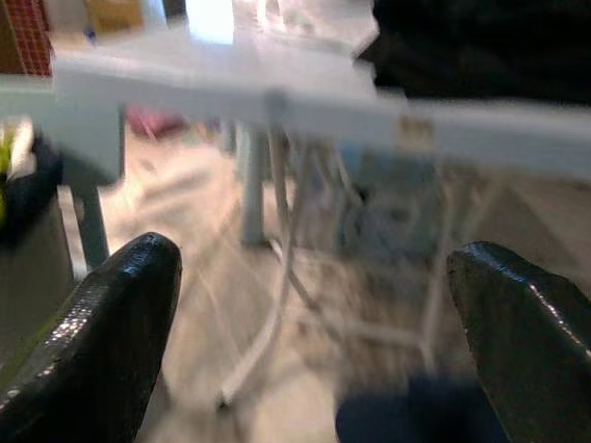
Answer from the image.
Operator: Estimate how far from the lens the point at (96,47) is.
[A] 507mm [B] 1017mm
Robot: A
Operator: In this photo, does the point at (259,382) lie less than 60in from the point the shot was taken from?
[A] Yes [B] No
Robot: A
